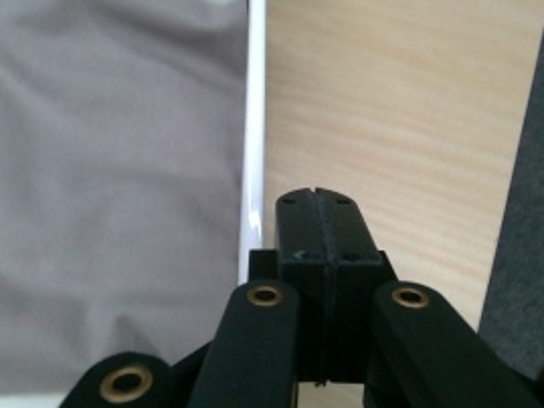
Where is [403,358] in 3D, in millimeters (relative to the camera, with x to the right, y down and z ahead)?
(18, 21, 59)

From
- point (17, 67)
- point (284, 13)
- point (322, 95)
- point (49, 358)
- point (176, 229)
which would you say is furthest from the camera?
point (284, 13)

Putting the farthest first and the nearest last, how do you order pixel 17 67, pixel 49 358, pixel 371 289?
pixel 17 67 → pixel 49 358 → pixel 371 289

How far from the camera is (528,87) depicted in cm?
26.5

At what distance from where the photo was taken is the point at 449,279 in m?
0.20

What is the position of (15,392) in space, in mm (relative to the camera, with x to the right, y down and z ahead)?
(-98, 72, 167)

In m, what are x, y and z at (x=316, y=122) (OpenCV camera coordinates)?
(0.025, -0.046, 0.244)

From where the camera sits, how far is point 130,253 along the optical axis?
19.0cm

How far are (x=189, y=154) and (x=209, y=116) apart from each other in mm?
24

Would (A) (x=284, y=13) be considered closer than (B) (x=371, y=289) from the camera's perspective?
No

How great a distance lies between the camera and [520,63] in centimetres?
27.3

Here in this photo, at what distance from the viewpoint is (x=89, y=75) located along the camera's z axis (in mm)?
220

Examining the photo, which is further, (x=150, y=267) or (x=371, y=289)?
(x=150, y=267)

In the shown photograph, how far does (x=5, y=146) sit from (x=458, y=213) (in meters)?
0.22

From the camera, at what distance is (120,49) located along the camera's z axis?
0.743 feet

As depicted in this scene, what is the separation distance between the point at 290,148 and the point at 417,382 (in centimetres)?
18.7

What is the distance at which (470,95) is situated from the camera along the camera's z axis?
258 millimetres

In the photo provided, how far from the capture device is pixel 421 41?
0.918 feet

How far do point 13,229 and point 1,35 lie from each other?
4.21 inches

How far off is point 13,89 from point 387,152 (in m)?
0.19

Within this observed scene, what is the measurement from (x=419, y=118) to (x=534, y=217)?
37.59 inches

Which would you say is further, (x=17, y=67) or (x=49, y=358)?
(x=17, y=67)

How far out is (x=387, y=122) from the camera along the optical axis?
9.68 inches
